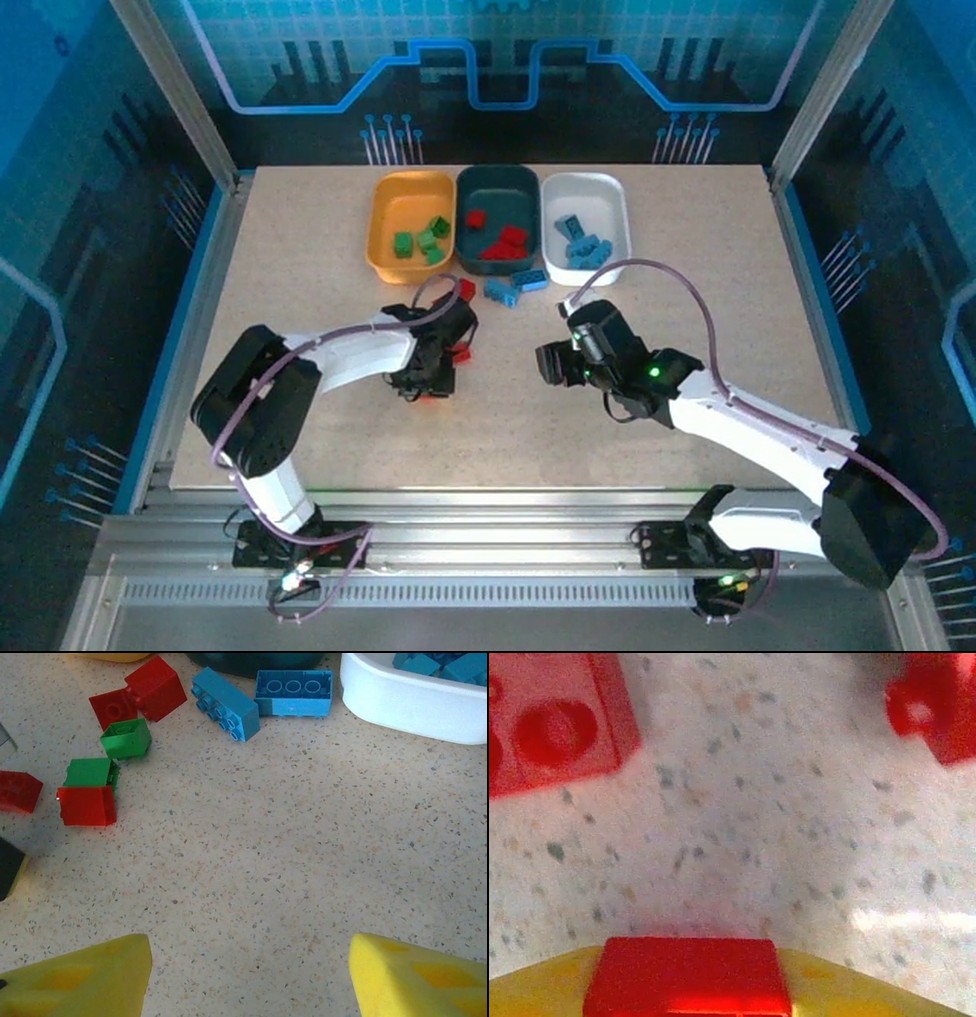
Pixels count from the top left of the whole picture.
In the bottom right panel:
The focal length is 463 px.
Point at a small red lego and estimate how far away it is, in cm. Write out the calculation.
Location: (687, 1001)
Endpoints: (583, 1013), (790, 1013)
Span in pixels = 790 - 583 = 207 px
Physical span: about 3.0 cm
Depth = focal length * physical span / span in pixels = 463 * 3.0 / 207 = 6.7 cm
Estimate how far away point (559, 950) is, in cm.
9.9
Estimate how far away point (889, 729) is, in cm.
8.1
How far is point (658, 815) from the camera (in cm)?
8.8
